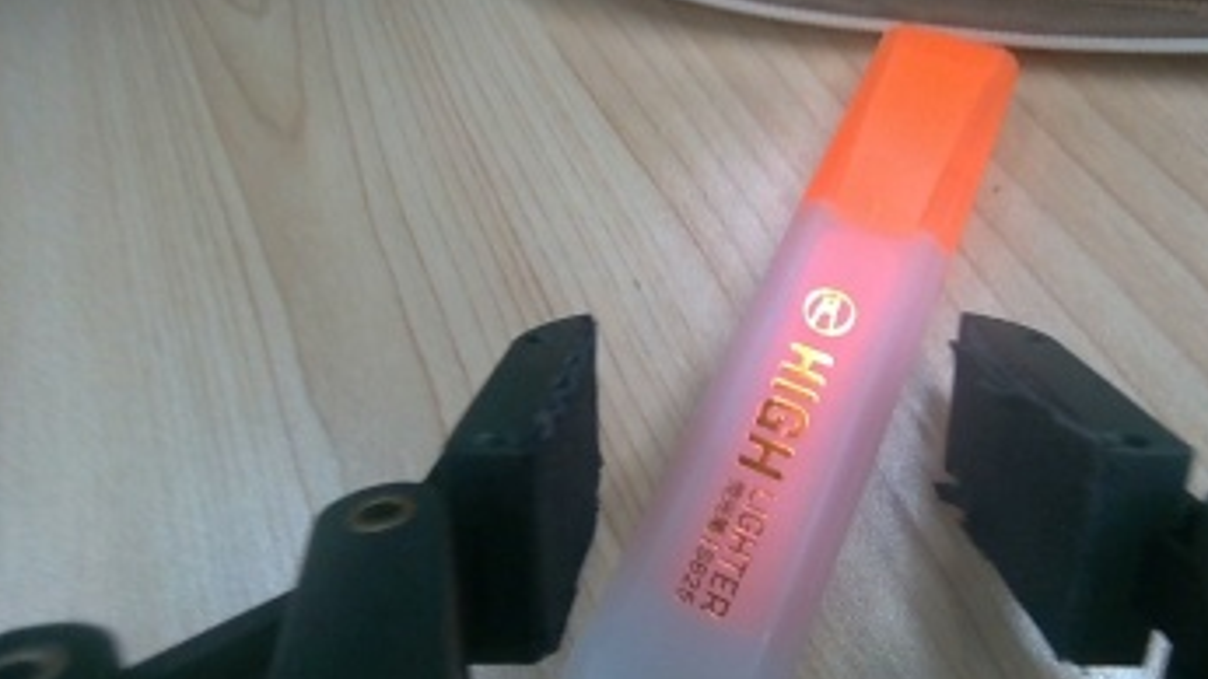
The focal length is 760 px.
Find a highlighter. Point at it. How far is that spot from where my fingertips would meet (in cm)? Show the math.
Where the fingertips would meet: at (769, 372), depth: about 11.2 cm
Highlighter: at (688, 649), depth: about 8.8 cm
Forward = object depth - fingertip depth = 8.8 - 11.2 = -2.4 cm
Right of the fingertips: about -1.1 cm
Down from the fingertips: about 3.1 cm
Distance = sqrt(forward^2 + right^2 + down^2) = sqrt((-2.4)^2 + (-1.1)^2 + 3.1^2) = 4.1 cm
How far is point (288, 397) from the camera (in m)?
0.123
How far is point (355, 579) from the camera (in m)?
0.058
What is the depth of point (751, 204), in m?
0.131
